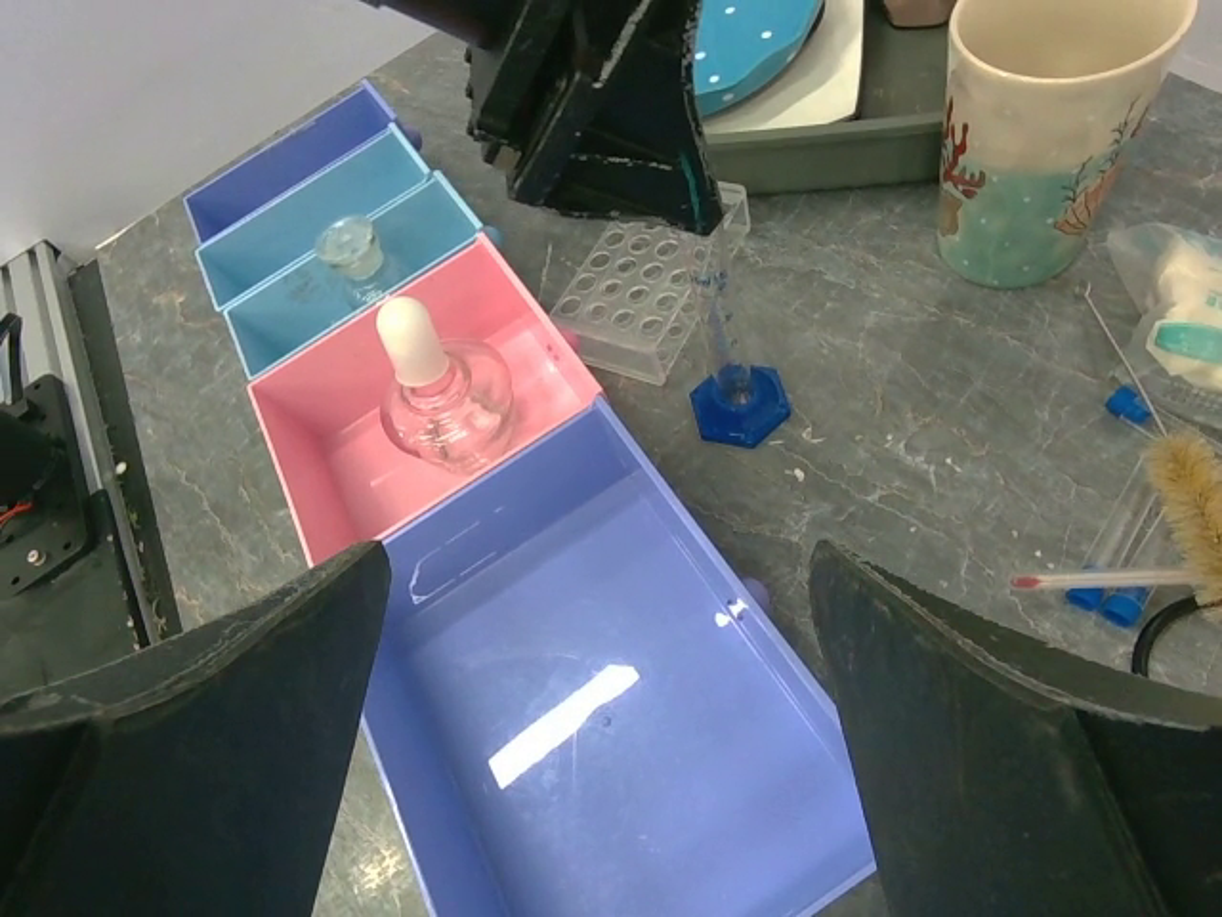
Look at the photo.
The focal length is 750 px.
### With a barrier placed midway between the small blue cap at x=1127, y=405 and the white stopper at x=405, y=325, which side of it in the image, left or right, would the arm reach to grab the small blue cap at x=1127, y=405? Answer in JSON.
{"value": "right"}

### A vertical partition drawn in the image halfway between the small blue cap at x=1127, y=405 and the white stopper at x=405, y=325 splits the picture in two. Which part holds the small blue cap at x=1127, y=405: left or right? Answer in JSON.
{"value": "right"}

